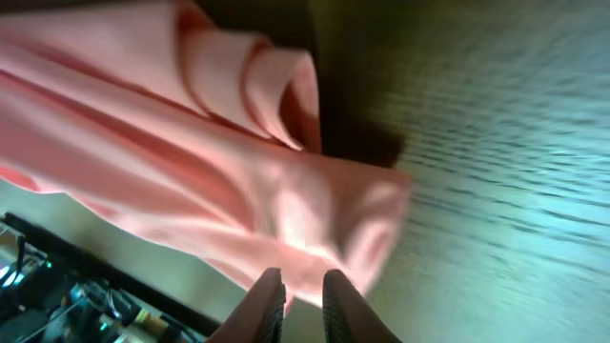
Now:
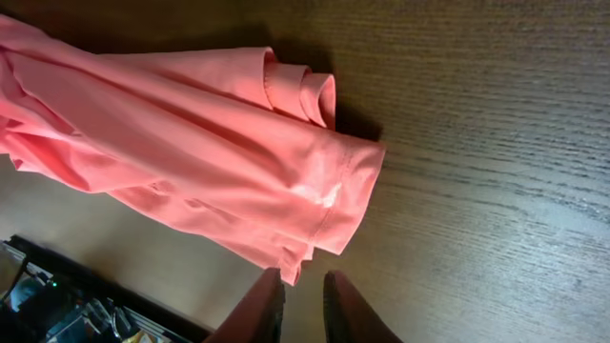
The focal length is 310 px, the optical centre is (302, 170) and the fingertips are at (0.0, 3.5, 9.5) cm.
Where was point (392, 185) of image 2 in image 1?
[413, 222]
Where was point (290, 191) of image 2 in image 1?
[255, 235]
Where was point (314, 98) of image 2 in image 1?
[272, 101]
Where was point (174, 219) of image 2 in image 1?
[137, 230]
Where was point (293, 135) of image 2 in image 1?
[247, 162]
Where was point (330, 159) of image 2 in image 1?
[310, 205]
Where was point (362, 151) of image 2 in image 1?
[366, 191]
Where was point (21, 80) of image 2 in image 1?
out of view
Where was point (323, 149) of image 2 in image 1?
[298, 188]
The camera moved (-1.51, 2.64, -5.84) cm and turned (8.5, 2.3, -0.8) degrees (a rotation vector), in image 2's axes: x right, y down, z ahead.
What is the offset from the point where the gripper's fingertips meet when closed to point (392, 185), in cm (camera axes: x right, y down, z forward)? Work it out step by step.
Same point in image 1: (413, 222)
Lens distortion: small
Without the rotation = (413, 222) rotated by (-8.5, -2.3, 0.8) degrees = (402, 271)
Parallax in y = 271 - 185 = 86 px
Pixels from centre = 271 - 170 = 101 px
Depth = (focal length * move down - pixels from centre * move ahead) / parallax = (310 * 2.64 - 101 * (-5.84)) / 86 = (818.4 - (-589.84)) / 86 = 1408.24 / 86 = 16.4 cm
Right of the camera = (x - centre x) * depth / focal length = (392 - 302) * 16.4 / 310 = 4.8 cm
Down from the camera = (y - centre y) * depth / focal length = (185 - 170) * 16.4 / 310 = 0.8 cm
From the fingertips = (right, down, depth) - fingertips = (4.8, 0.8, 16.4) - (0.0, 3.5, 9.5) = (4.8, -2.7, 6.9) cm
Would the fingertips close on that exact spot? no
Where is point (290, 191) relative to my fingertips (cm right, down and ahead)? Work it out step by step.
Same point in image 1: (255, 235)
Lens distortion: small
Without the rotation = (255, 235) rotated by (-8.5, -2.3, 0.8) degrees = (239, 285)
Parallax in y = 285 - 191 = 94 px
Pixels from centre = 285 - 170 = 115 px
Depth = (focal length * move down - pixels from centre * move ahead) / parallax = (310 * 2.64 - 115 * (-5.84)) / 94 = (818.4 - (-671.6)) / 94 = 1490 / 94 = 15.9 cm
Right of the camera = (x - centre x) * depth / focal length = (290 - 302) * 15.9 / 310 = -0.6 cm
Down from the camera = (y - centre y) * depth / focal length = (191 - 170) * 15.9 / 310 = 1.1 cm
From the fingertips = (right, down, depth) - fingertips = (-0.6, 1.1, 15.9) - (0.0, 3.5, 9.5) = (-0.6, -2.4, 6.4) cm
Would the fingertips close on that exact spot? no
